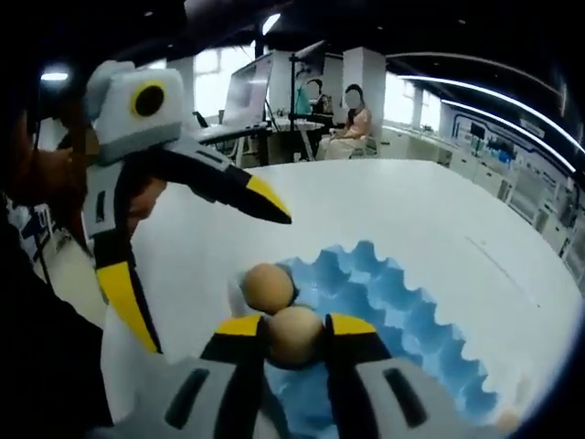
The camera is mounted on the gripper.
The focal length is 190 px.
(1) How far off is the surface at (387,147) from whoever took this picture, in m?
Solution: 2.88 m.
(2) The surface at (301,320) vs the surface at (340,116): is the first one nearer the camera?
Solution: Yes.
(3) Depth check: which is nearer the camera, the surface at (452,290) or the surface at (264,62)?
Solution: The surface at (452,290).
(4) From the surface at (452,290), how far is the surface at (276,70), in m?
Solution: 4.88 m.
